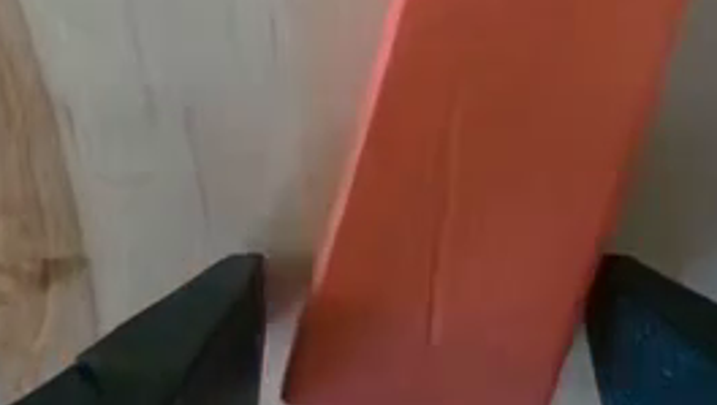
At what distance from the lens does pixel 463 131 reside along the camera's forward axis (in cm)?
9.3

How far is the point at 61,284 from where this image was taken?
0.366ft

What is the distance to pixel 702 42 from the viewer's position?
4.20 inches

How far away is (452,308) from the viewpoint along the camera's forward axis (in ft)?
0.318

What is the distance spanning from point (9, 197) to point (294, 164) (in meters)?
0.036

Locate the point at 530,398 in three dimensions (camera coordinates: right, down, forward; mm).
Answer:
(19, 22, 99)

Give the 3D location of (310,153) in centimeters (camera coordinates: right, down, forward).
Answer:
(-0.6, -0.6, 10.9)

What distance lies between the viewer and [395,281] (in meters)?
0.096

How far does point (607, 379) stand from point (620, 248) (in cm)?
1.9

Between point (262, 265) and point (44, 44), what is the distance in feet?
0.123

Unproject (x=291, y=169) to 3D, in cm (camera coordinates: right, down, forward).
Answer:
(-0.8, -0.4, 10.9)

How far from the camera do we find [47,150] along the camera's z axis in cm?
10.8

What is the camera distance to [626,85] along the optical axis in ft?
0.301

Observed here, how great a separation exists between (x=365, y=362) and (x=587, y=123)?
3.5cm

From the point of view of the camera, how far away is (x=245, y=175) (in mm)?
109

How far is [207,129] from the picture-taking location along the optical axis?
108mm

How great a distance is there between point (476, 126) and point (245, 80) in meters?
0.031
